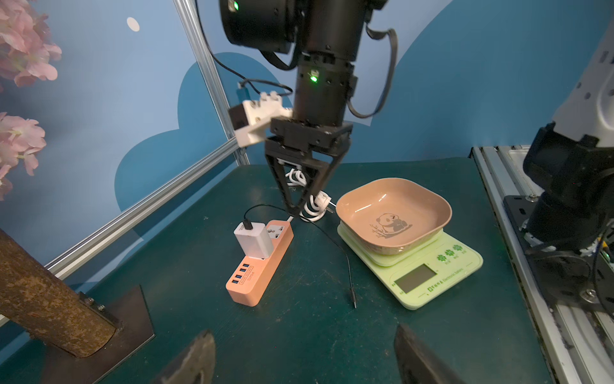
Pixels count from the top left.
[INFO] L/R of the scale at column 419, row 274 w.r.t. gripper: right
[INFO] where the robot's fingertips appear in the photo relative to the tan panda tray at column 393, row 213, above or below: below
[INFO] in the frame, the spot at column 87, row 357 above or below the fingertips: below
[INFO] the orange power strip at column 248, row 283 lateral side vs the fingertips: left
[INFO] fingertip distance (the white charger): 24.1 cm
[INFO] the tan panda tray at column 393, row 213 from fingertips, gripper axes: right: 14.8 cm, down: 7.9 cm and forward: 24.7 cm
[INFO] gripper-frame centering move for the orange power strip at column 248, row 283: left: 8.0 cm and down: 14.5 cm
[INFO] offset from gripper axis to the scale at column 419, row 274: right: 15.4 cm and down: 11.3 cm
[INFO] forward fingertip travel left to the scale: 15.5 cm
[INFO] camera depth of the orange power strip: 31.4 cm
